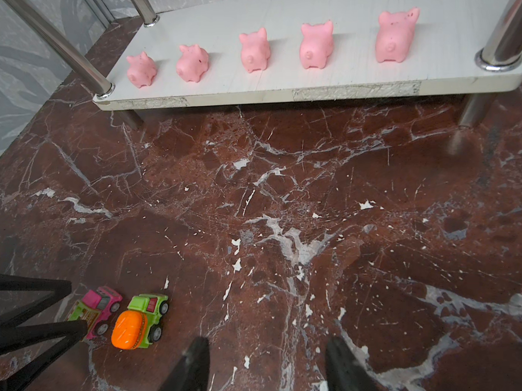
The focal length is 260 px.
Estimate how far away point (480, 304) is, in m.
0.195
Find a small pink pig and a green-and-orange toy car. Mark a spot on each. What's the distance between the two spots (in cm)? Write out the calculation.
Small pink pig: pixel (317, 45), depth ≈ 24.9 cm
Green-and-orange toy car: pixel (138, 330), depth ≈ 23.3 cm
Difference across the image ≈ 30.1 cm
Depth difference = 24.9 − 23.3 = 1.6 cm
Straight-line distance = √(difference across the image² + depth difference²) = √(30.1² + 1.6²) = 30.1 cm
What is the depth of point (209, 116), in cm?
38.8
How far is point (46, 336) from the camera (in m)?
0.208
